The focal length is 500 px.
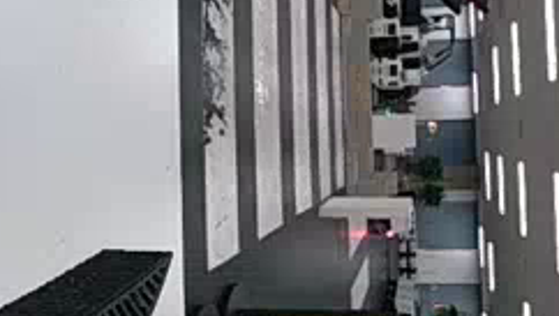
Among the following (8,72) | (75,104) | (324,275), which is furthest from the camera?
(324,275)

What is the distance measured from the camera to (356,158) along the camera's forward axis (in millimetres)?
7157

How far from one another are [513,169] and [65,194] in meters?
9.25

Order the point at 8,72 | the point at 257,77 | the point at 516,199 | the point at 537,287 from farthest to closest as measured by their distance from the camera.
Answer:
the point at 516,199
the point at 537,287
the point at 257,77
the point at 8,72

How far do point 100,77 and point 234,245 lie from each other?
242.0 cm

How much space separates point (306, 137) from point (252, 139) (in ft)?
4.57

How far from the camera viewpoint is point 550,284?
6308 mm

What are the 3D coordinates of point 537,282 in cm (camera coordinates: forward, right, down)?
(709.0, 379.2, 185.4)

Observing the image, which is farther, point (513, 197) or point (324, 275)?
point (513, 197)

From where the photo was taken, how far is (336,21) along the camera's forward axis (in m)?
6.12

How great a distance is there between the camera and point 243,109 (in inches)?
118.84

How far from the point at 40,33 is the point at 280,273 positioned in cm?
340.6

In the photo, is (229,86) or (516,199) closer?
(229,86)

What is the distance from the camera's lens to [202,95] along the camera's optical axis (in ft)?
8.18

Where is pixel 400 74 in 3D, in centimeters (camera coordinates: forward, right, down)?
(904.2, 225.6, -154.5)

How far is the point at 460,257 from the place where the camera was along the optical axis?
12.83m

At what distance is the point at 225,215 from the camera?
2757 mm

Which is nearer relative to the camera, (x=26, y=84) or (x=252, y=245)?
(x=26, y=84)

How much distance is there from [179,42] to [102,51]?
179.7 cm

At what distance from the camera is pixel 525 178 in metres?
7.73

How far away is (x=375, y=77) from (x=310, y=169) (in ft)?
16.14

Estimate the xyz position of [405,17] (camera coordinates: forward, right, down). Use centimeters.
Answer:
(959.4, 250.6, -281.0)

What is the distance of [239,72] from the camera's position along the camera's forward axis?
9.740 ft
